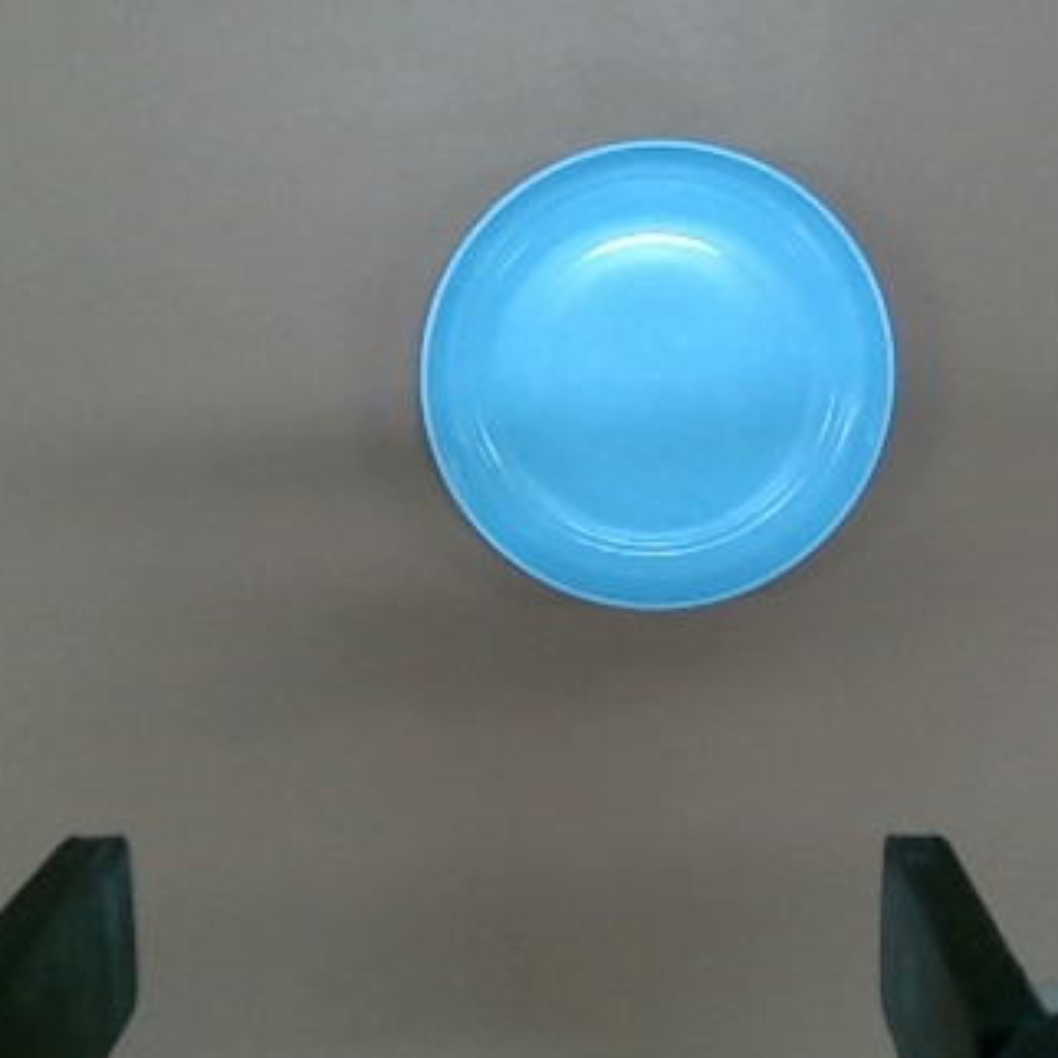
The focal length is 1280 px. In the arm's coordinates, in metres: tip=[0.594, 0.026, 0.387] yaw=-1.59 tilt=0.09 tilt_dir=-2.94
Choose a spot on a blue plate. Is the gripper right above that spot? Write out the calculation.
Blue plate: pixel (658, 349)
Spot straight below the gripper: (549, 370)
Error right in the picture ≈ 0.047 m
Error up in the picture ≈ 0.007 m
Picture right, in the arm's axes = (cos(yaw), sin(yaw)) = (cos(-1.59), sin(-1.59)) = (-0.019, -1.000)
Picture up, in the arm's axes = (-sin(yaw), cos(yaw)) = (1.000, -0.019)
Move = error right × picture right + error up × picture up = 0.047 × (-0.019, -1.000) + 0.007 × (1.000, -0.019) = (0.006, -0.047) m
Target = tip + move = (0.594, 0.026) + (0.006, -0.047) = (0.600, -0.021) m
Distance to move = √(0.006² + (-0.047)²) = 0.047 m
Lined up (within 0.02 m)? 0.047 ≥ 0.02, so no
